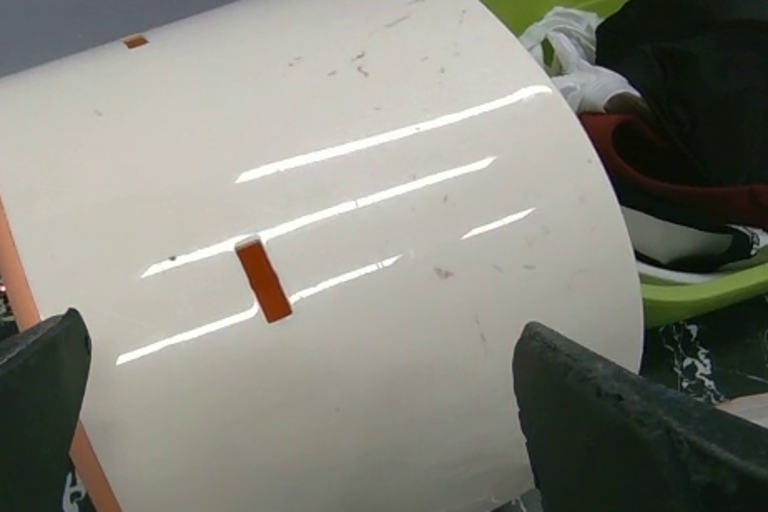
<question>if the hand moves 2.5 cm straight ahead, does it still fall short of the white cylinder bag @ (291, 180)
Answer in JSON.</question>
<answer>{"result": true}</answer>
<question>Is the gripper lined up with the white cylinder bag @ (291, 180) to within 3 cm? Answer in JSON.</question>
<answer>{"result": true}</answer>
